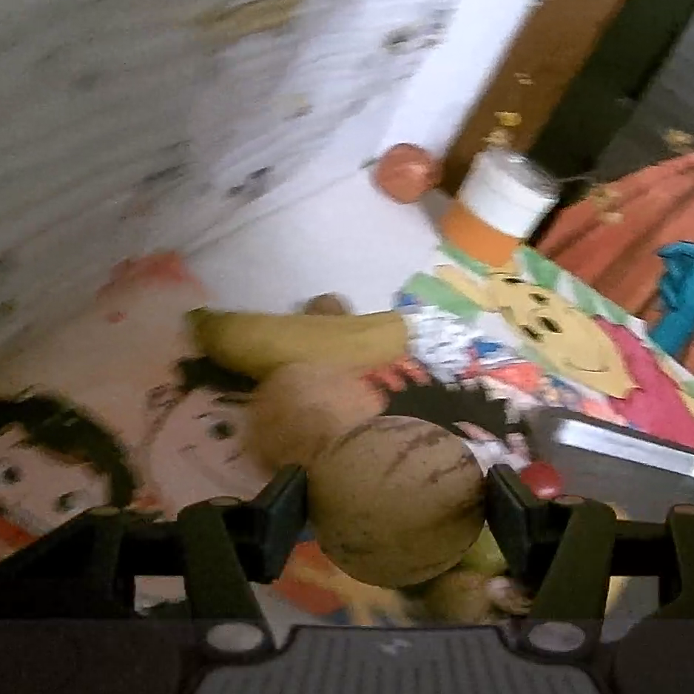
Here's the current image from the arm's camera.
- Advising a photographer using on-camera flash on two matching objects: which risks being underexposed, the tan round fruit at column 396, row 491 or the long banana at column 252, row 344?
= the long banana
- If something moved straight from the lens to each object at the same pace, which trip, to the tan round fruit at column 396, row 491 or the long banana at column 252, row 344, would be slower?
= the long banana
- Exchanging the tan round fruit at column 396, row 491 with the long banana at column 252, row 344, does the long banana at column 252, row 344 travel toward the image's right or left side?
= right
